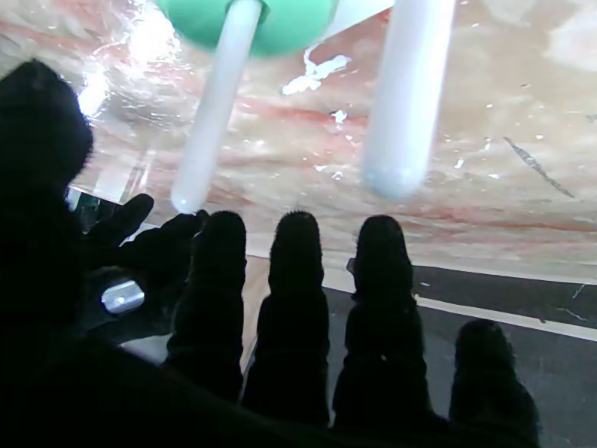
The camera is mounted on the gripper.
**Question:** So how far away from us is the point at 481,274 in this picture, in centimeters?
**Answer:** 55.3 cm.

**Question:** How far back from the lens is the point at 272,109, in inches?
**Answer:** 9.5 in.

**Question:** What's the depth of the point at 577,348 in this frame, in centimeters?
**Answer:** 45.5 cm.

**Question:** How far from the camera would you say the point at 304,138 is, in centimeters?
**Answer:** 26.9 cm.

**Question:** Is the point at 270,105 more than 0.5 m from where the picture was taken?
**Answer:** No.

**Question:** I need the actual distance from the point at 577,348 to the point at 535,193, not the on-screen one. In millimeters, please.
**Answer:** 248 mm.

